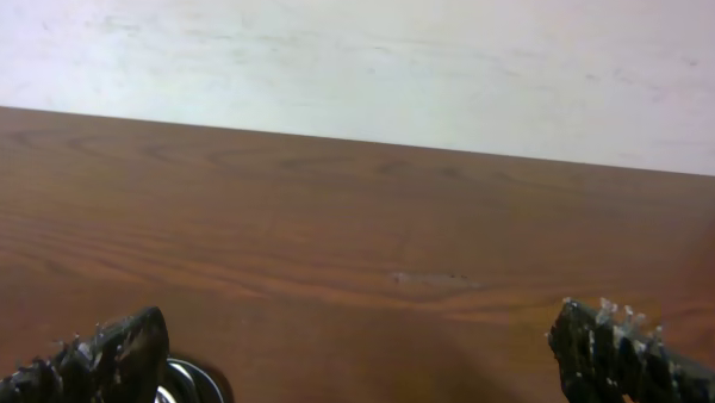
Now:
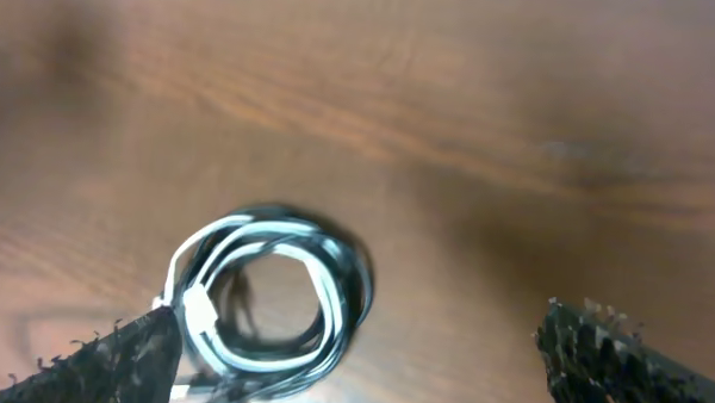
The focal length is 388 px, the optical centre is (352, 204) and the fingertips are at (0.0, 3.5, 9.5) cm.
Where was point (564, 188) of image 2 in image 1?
[412, 303]
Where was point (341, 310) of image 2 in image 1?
out of view
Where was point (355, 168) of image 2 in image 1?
[215, 308]
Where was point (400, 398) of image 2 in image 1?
out of view
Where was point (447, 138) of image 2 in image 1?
[307, 277]
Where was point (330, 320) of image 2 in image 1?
out of view
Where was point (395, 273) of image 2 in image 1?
[255, 398]
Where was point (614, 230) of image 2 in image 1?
[460, 329]
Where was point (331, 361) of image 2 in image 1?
out of view
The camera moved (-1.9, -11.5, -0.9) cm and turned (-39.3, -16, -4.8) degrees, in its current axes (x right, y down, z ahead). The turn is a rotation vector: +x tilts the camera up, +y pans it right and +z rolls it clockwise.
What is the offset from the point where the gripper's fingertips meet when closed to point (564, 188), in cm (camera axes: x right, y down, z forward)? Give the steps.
In image 1: (412, 303)
Lens distortion: small
With the camera's turn undone = (412, 303) rotated by (39.3, 16, 4.8) degrees = (547, 29)
Parallax in y = 29 − 188 = -159 px
Pixels from centre = 29 − 204 = -175 px
Depth = (focal length × move down − pixels from centre × move ahead) / parallax = (388 × (-11.5) − (-175) × (-0.9)) / (-159) = (-4462 − 157.5) / (-159) = -4619.5 / (-159) = 29.1 cm
Right of the camera = (x − centre x) × depth / focal length = (564 − 352) × 29.1 / 388 = 15.9 cm
Down from the camera = (y − centre y) × depth / focal length = (188 − 204) × 29.1 / 388 = -1.2 cm
From the fingertips = (right, down, depth) − fingertips = (15.9, -1.2, 29.1) − (0.0, 3.5, 9.5) = (15.9, -4.7, 19.6) cm
If I closed now, would that point be between the fingertips? no
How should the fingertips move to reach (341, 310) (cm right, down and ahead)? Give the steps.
In image 1: out of view, so can't triangulate
Estimated depth ≈ 26.8 cm
Right of the camera = (x − centre x) × depth / focal length = (341 − 352) × 26.8 / 388 = -0.8 cm
Down from the camera = (y − centre y) × depth / focal length = (310 − 204) × 26.8 / 388 = 7.3 cm
From the fingertips = (right, down, depth) − fingertips = (-0.8, 7.3, 26.8) − (0.0, 3.5, 9.5) = (-0.8, 3.8, 17.3) cm
If I closed now, would that point be between the fingertips? no
